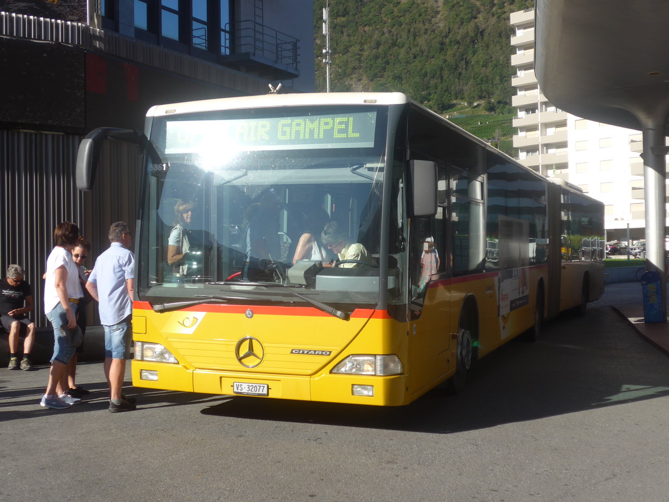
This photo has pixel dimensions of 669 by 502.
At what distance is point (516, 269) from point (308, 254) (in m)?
5.56

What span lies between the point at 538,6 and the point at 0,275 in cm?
869

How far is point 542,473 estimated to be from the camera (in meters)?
5.43

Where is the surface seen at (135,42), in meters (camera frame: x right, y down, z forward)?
(-3.34, -3.49, 13.24)

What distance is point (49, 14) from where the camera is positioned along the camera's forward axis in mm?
12062

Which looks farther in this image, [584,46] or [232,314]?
[584,46]

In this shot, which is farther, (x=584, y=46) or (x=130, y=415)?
(x=584, y=46)

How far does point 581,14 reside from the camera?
10.7 m

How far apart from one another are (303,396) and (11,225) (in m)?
6.95

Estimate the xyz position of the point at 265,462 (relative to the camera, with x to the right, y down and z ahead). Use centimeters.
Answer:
(-49, 151, 565)

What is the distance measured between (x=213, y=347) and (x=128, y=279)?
4.37 ft

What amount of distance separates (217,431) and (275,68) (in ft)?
43.3

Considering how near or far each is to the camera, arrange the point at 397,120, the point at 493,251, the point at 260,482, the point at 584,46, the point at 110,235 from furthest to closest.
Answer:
the point at 584,46, the point at 493,251, the point at 110,235, the point at 397,120, the point at 260,482

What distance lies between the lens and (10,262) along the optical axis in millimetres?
11414

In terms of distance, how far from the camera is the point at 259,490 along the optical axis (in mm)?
4973

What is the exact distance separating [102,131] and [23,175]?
5850 millimetres

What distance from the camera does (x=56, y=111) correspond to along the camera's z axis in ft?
38.7

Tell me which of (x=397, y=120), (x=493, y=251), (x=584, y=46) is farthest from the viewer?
(x=584, y=46)

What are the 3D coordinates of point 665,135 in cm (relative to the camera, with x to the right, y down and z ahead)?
(715, -249, 1702)

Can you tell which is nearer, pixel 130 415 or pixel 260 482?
pixel 260 482

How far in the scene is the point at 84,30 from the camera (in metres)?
12.2

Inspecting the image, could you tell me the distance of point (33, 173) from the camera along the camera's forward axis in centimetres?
1167

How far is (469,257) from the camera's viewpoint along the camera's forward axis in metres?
8.38
